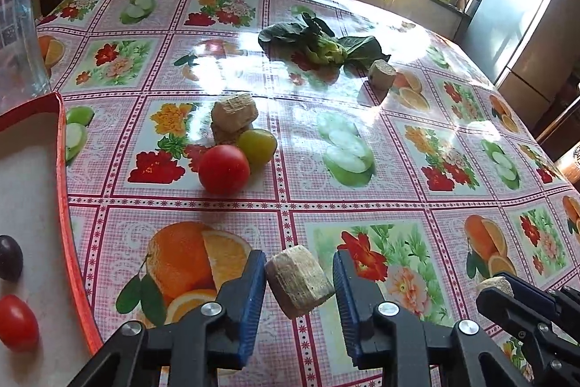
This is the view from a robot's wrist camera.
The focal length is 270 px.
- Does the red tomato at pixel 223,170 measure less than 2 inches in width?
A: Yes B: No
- A
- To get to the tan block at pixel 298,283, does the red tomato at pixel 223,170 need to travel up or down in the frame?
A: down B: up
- A
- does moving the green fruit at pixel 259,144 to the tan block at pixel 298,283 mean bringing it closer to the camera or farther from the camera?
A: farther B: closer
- B
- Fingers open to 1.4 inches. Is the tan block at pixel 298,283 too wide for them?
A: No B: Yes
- A
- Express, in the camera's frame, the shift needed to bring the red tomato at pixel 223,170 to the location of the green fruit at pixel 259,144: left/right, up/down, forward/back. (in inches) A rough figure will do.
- 1 inch right, 1 inch up, 1 inch forward
